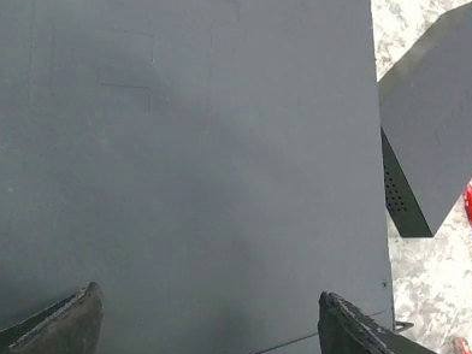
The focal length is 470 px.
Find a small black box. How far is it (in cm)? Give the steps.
Position in the image: (444, 107)
Endpoints: (439, 17), (452, 208)
Size in pixels = sqrt((452 - 439)^2 + (208 - 17)^2) = 191 px
True size: about 14.4 cm
Distance = focal length * true size / size in pixels = 470 * 14.4 / 191 = 35.4 cm
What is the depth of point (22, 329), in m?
0.107
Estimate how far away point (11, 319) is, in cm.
14.9
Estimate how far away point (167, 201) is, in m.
0.181
